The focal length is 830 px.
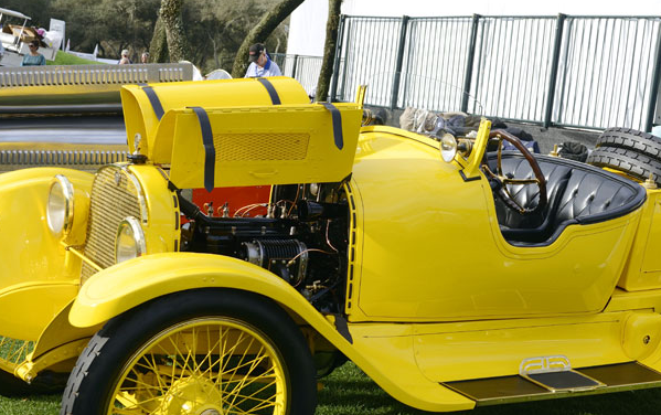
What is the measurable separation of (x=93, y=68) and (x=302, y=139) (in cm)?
348

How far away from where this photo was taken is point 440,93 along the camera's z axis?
5300mm

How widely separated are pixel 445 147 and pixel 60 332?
68.0 inches

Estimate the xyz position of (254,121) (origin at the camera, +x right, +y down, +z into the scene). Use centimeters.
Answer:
(-27, -31, 307)

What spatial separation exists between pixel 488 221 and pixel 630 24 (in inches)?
316

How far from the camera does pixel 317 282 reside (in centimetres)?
351

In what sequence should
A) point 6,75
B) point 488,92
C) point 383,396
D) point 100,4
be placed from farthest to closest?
point 100,4
point 488,92
point 6,75
point 383,396

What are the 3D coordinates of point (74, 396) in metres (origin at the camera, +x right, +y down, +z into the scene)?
(-0.79, 0.59, 2.69)

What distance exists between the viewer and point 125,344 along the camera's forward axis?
2.73 meters

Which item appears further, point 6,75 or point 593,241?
point 6,75

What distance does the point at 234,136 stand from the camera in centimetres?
306

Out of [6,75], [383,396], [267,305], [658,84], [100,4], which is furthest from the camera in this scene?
[100,4]

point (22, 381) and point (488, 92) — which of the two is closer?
point (22, 381)

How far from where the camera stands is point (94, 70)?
20.3 feet

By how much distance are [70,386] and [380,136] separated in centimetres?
191

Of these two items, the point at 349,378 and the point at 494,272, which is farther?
the point at 349,378

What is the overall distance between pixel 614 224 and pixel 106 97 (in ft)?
13.2

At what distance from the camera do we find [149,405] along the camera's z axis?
3.06m

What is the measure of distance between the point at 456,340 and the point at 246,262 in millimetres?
1067

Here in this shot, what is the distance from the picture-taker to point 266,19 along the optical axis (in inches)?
846

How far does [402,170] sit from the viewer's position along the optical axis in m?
3.48

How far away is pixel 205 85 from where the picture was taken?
385 cm

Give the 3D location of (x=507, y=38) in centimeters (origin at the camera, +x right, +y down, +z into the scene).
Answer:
(264, -254, 1215)
